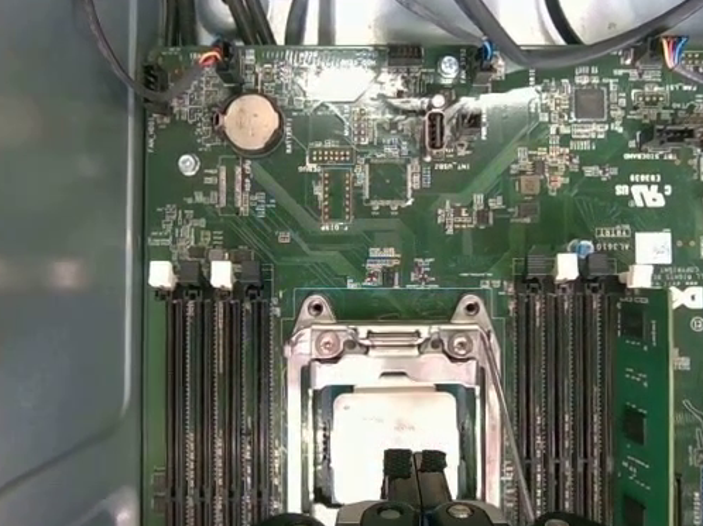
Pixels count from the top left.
- What is the depth value of the surface at x=504, y=169?
Options: 9.6 cm | 20.0 cm
- 20.0 cm
- Would you say the surface at x=525, y=68 lies more than 47 cm from where the camera is?
Options: No | Yes
- No
- Straight-line distance, the surface at x=504, y=169 to the surface at x=278, y=164?
Options: 2.5 cm | 8.2 cm | 4.6 cm | 14.7 cm
- 8.2 cm
